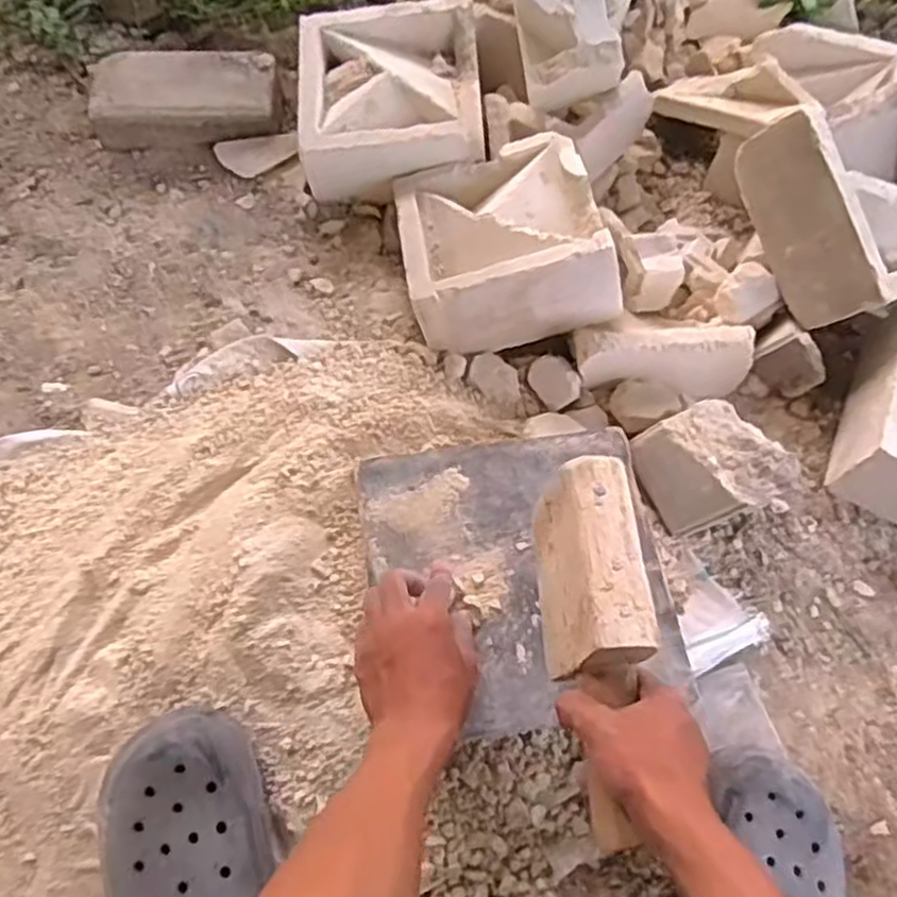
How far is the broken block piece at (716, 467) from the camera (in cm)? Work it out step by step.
Edge pixels: (646, 495), (792, 453)
Real size ≈ 14.2 cm
Size in pixels = √((792 − 646)² + (495 − 453)²) = 152 px
Focal length ≈ 780 px
Depth = focal length × real size ÷ size in pixels = 780 × 14.2 ÷ 152 = 72.9 cm
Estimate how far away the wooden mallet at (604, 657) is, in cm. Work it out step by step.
Edge pixels: (582, 456), (624, 850)
Real size ≈ 27.9 cm
Size in pixels = √((624 − 582)² + (850 − 456)²) = 396 px
Depth = focal length × real size ÷ size in pixels = 780 × 27.9 ÷ 396 = 55.0 cm
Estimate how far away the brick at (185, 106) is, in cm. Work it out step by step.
Edge pixels: (87, 105), (282, 96)
Real size ≈ 23.1 cm
Size in pixels = √((282 − 87)² + (105 − 96)²) = 195 px
Depth = focal length × real size ÷ size in pixels = 780 × 23.1 ÷ 195 = 92.4 cm
